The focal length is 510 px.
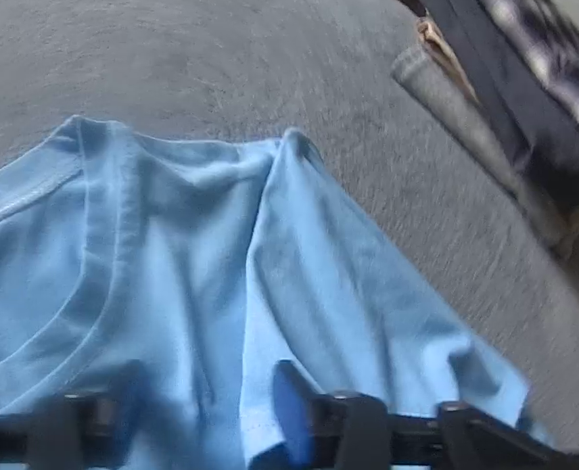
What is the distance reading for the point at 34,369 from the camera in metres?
0.143

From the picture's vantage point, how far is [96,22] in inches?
10.77

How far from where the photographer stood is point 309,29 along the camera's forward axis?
42.0cm

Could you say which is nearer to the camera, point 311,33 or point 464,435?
point 464,435

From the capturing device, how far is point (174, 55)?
29.0 centimetres

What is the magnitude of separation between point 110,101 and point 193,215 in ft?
0.265

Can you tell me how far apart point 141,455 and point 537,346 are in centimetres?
27.8

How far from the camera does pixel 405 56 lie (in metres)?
0.446

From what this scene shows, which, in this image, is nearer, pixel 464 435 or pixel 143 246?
pixel 464 435

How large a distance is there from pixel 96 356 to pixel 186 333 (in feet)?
0.110

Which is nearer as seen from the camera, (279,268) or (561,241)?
(279,268)

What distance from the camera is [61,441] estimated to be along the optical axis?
0.236 ft

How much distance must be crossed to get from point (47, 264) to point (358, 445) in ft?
0.439

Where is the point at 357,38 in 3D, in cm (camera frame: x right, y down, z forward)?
(7.2, -19.2, 46.6)

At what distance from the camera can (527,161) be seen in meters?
0.362

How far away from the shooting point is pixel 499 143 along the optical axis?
1.368ft

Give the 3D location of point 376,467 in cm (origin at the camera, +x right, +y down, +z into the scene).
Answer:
(1.5, 3.7, 7.4)
